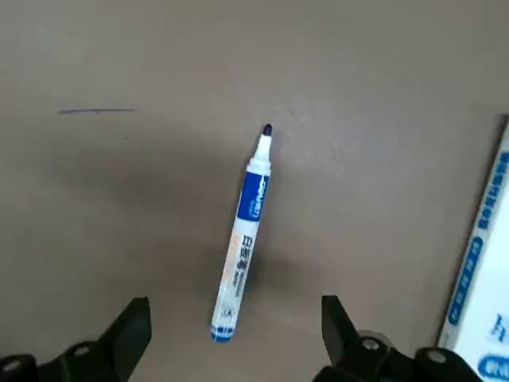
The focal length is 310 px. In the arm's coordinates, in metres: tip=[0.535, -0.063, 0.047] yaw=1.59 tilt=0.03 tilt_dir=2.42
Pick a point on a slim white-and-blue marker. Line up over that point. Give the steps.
Slim white-and-blue marker: pixel (241, 239)
Spot straight below the gripper: (240, 277)
Gap right in the picture ≈ 0.001 m
Gap up in the picture ≈ 0.024 m
Picture right, in the arm's axes = (cos(yaw), sin(yaw)) = (cos(1.59), sin(1.59)) = (-0.019, 1.000)
Picture up, in the arm's axes = (-sin(yaw), cos(yaw)) = (-1.000, -0.019)
Move = gap right · picture right + gap up · picture up = 0.001 · (-0.019, 1.000) + 0.024 · (-1.000, -0.019) = (-0.024, 0.001) m
Target = tip + move = (0.535, -0.063) + (-0.024, 0.001) = (0.511, -0.062) m
Length of the move = √((-0.024)² + 0.001²) = 0.024 m
Lined up before moving (within 0.02 m)? 0.024 ≥ 0.02, so no
